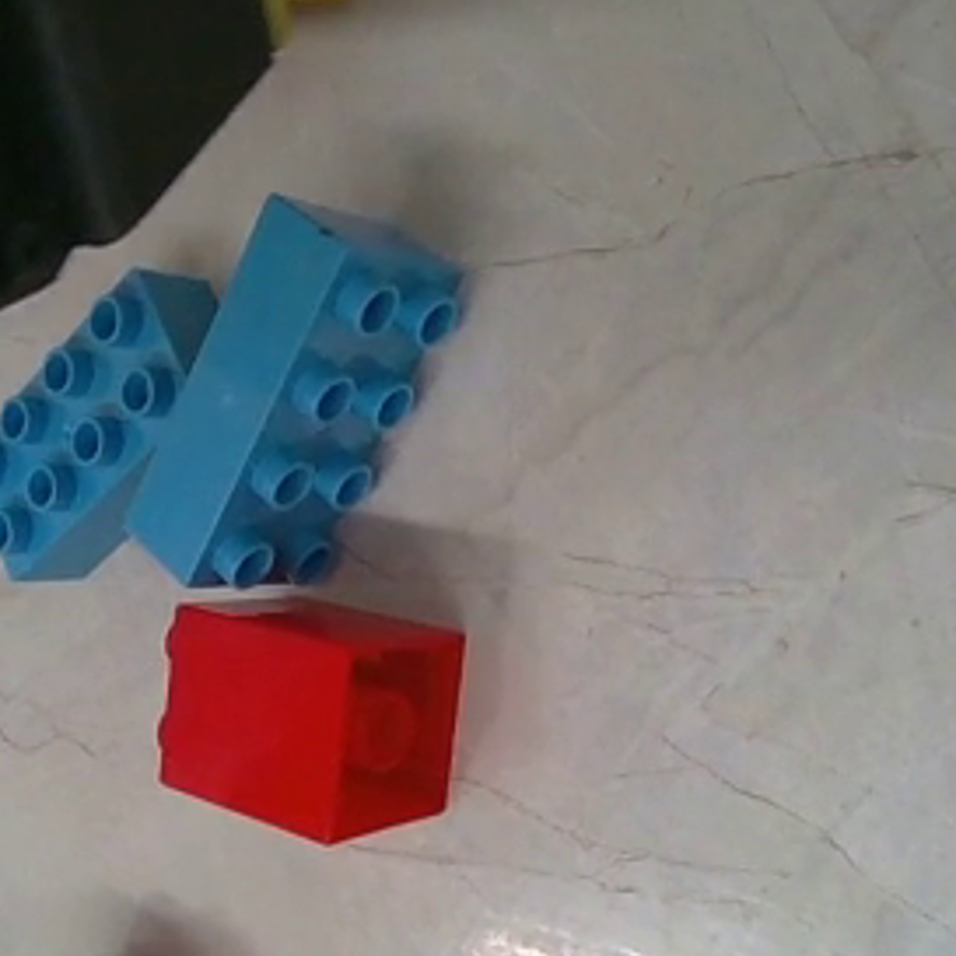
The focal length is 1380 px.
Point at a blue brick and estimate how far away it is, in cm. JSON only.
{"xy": [337, 309], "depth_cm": 21.3}
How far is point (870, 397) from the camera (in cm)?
18.9
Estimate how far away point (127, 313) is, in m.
0.252
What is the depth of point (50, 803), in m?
0.305
